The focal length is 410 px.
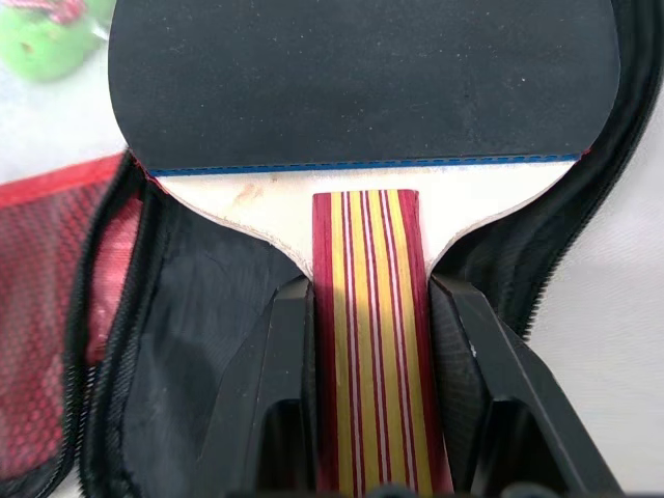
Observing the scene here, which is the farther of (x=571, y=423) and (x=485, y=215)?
(x=485, y=215)

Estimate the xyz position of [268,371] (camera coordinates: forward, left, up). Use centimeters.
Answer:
(6.3, 0.9, -1.9)

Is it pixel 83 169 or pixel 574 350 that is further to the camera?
pixel 83 169

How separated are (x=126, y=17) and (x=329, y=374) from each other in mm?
120

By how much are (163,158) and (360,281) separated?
0.216ft

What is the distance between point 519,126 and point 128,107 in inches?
4.21

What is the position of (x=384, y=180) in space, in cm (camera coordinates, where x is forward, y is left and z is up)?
(10.3, -1.5, 1.7)

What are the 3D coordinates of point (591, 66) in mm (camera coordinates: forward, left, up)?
(108, -71, 49)

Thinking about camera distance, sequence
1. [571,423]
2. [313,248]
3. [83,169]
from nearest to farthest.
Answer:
1. [571,423]
2. [313,248]
3. [83,169]

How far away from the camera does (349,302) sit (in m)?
0.082

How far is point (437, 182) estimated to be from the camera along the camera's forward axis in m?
0.103

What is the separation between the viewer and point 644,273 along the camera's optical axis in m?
0.122

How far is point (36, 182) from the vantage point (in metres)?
0.176

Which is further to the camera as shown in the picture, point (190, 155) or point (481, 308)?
point (190, 155)

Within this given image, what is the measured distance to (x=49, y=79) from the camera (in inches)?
7.99

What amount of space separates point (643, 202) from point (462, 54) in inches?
2.98

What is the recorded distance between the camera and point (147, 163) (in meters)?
0.112

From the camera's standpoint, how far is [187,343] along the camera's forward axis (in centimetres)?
13.4

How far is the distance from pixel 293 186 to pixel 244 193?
1.3 cm

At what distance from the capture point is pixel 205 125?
11.1 centimetres

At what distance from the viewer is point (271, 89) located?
11.4 centimetres

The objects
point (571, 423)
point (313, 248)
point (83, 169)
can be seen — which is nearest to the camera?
point (571, 423)
